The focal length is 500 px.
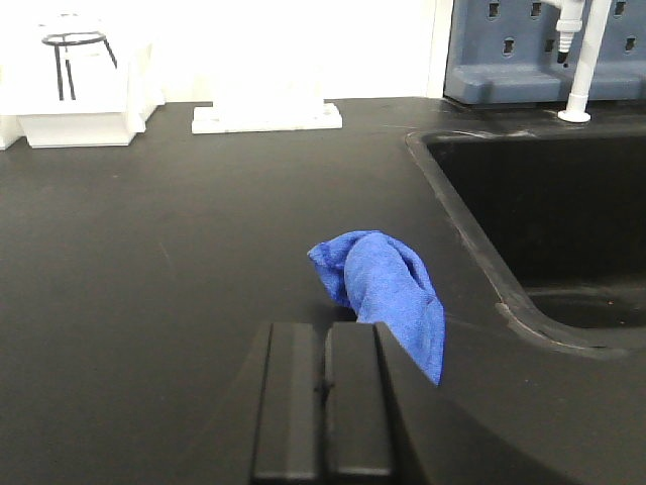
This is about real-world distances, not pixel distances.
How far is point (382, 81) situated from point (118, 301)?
24.93 inches

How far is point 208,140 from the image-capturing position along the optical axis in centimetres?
70.2

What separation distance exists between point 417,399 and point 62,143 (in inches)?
27.66

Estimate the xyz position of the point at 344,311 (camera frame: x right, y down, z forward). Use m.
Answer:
(0.018, 0.066, 0.385)

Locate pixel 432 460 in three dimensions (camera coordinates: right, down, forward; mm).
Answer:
(15, 32, 69)

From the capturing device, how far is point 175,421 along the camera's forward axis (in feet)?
0.976

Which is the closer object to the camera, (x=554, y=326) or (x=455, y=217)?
(x=554, y=326)

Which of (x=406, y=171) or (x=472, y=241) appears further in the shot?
(x=406, y=171)

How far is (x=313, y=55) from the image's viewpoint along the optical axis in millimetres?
846

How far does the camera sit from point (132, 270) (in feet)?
1.414

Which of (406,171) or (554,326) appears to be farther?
(406,171)

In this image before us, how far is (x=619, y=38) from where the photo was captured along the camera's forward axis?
0.844 meters

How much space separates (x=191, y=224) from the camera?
500 millimetres

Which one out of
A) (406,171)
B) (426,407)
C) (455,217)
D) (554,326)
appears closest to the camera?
(426,407)

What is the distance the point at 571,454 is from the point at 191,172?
0.481 meters

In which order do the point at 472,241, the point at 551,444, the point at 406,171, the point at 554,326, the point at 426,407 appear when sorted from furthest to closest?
the point at 406,171 → the point at 472,241 → the point at 554,326 → the point at 551,444 → the point at 426,407

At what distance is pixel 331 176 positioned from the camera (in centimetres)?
60.0

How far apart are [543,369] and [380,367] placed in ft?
0.910

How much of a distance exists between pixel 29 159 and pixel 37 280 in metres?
0.290

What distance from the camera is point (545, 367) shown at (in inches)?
13.11

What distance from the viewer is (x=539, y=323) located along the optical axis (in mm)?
369

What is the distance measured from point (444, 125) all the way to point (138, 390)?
0.585 m

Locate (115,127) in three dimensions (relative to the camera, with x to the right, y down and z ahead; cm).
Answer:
(-27.0, -12.8, 66.5)
